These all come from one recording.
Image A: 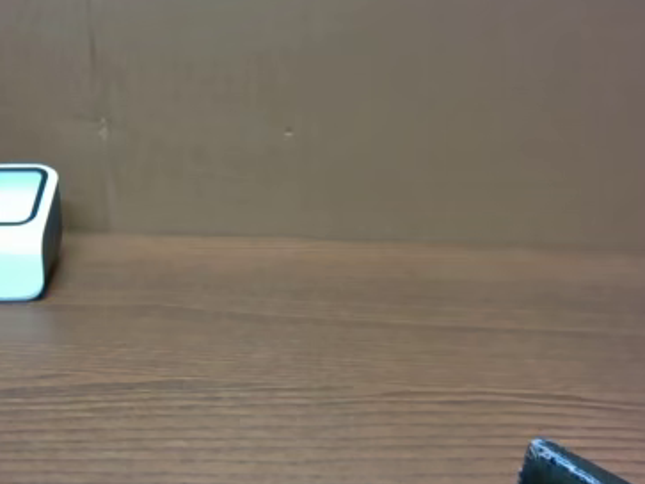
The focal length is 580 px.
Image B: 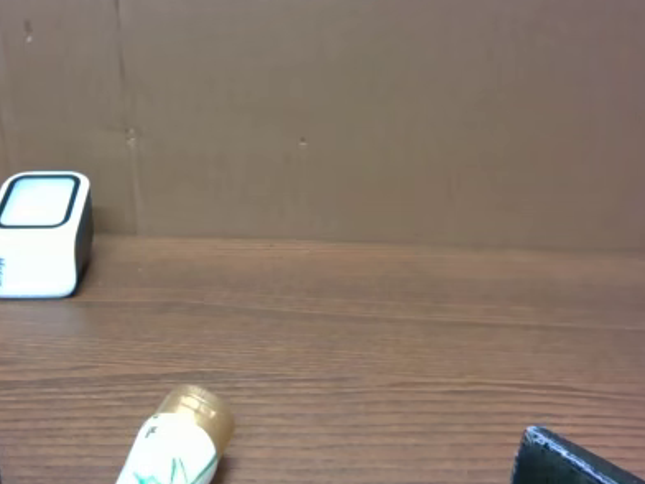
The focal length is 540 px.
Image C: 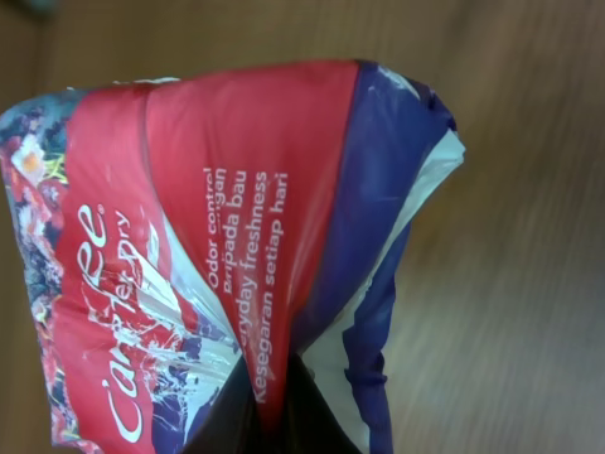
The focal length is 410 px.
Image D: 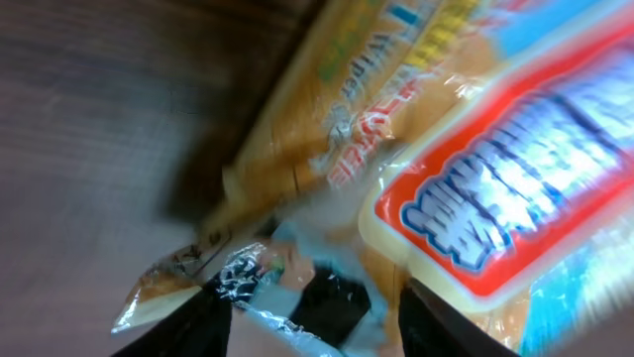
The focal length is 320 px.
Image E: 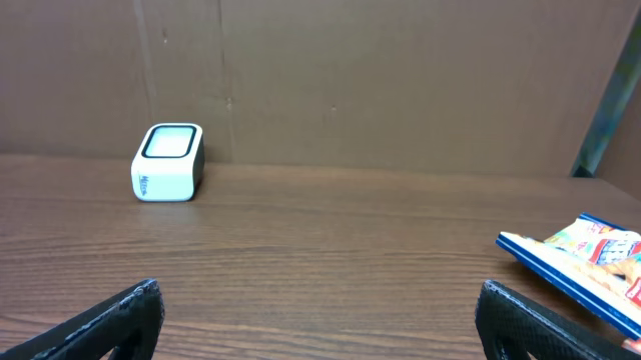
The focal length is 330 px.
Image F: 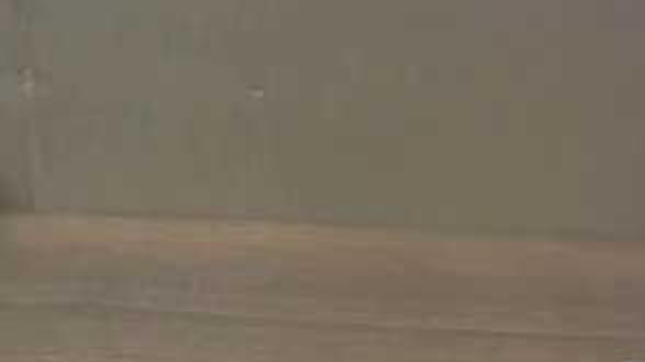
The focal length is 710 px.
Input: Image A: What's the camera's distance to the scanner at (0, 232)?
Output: 459 millimeters
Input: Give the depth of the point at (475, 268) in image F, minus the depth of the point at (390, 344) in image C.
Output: 304 millimeters
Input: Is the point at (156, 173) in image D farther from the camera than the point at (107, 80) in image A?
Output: no
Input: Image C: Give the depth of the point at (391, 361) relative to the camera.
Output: 299 millimeters
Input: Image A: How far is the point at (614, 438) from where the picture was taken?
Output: 398 millimeters
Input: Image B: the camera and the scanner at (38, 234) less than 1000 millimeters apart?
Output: yes
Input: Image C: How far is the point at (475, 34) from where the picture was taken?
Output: 277 millimeters
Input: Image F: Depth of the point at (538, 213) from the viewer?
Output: 683 millimeters
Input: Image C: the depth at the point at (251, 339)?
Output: 79 millimeters
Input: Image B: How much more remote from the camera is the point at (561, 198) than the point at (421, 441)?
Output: 291 millimeters
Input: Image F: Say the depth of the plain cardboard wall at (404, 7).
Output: 608 millimeters
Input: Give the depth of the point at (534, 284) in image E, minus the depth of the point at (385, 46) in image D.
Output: 288 millimeters
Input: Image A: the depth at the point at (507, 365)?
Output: 462 millimeters
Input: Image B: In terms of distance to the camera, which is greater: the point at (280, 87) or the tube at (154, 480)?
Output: the point at (280, 87)
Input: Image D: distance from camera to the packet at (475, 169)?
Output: 96 millimeters
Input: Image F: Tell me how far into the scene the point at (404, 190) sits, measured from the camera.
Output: 659 millimeters
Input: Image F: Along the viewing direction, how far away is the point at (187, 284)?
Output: 526 millimeters
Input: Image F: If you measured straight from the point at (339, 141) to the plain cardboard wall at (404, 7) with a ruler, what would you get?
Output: 121 millimeters
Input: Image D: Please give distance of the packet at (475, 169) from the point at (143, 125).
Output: 97 millimeters
